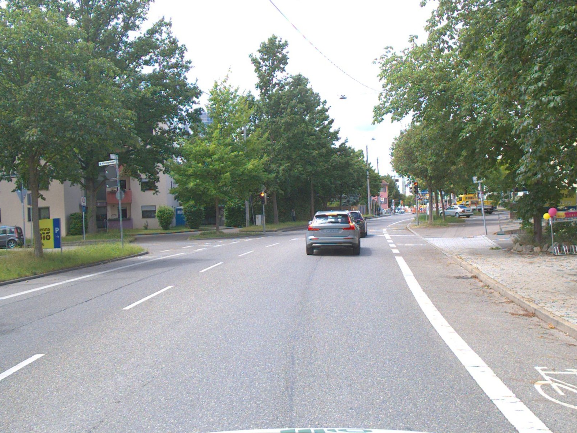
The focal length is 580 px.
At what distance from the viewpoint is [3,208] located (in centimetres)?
5304

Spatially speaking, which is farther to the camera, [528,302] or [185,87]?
[185,87]

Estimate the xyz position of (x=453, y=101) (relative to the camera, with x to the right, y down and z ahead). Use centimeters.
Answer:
(578, -385, 2035)

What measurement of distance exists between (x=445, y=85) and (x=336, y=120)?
5021 centimetres

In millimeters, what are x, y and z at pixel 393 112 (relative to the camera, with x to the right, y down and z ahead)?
(3690, -3463, 20370)

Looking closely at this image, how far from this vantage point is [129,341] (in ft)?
23.0

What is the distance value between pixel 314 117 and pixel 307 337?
2052 inches

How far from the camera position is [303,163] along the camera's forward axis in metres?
58.0

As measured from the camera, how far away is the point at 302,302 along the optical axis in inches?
379

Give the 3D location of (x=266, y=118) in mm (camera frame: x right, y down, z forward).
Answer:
(-2350, -9990, 61983)

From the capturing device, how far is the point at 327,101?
223 feet

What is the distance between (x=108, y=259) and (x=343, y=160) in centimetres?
4628

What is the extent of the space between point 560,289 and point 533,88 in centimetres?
367

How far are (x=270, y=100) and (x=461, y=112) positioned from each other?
3477cm

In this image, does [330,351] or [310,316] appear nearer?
[330,351]

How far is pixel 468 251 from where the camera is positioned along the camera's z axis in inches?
823

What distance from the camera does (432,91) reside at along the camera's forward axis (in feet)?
64.9

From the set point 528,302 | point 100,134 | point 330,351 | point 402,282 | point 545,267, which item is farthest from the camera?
point 100,134

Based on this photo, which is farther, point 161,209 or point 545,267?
point 161,209

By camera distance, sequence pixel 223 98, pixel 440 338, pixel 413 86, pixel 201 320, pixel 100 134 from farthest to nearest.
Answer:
pixel 223 98 → pixel 100 134 → pixel 413 86 → pixel 201 320 → pixel 440 338

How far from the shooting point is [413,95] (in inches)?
740

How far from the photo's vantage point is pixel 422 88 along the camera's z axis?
59.3ft

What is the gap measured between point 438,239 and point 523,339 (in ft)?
68.2
